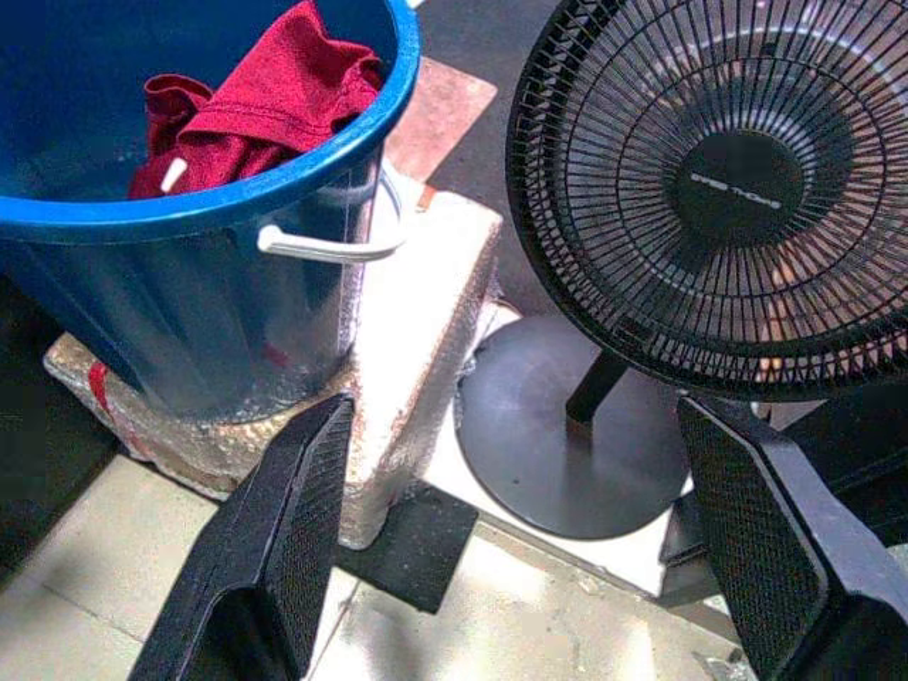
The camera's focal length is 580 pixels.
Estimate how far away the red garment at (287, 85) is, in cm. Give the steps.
Physical size ≈ 17.0 cm
Edges: (149, 156), (362, 47)
Apparent size = sqrt((362 - 149)^2 + (156 - 47)^2) = 239 px
Depth = focal length * physical size / apparent size = 580 * 17.0 / 239 = 41.3 cm
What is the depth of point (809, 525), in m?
0.071
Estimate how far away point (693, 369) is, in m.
0.472
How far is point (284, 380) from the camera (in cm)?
48.3
